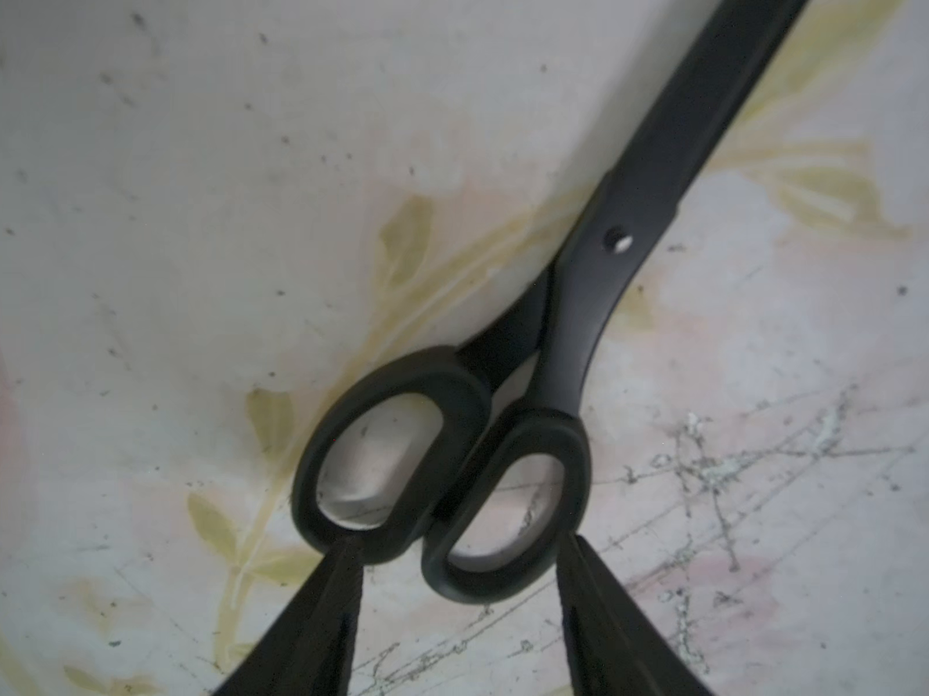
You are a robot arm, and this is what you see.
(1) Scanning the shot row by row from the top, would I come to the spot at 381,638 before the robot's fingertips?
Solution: No.
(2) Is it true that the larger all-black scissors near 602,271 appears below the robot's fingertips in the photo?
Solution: No.
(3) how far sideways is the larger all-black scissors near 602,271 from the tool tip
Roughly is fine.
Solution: 0.03 m to the right to line up with the larger all-black scissors near 602,271.
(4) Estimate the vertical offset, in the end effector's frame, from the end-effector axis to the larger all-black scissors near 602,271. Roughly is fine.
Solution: The gripper's vertical error to the larger all-black scissors near 602,271, expressed in its own frame, is 0.06 m up.
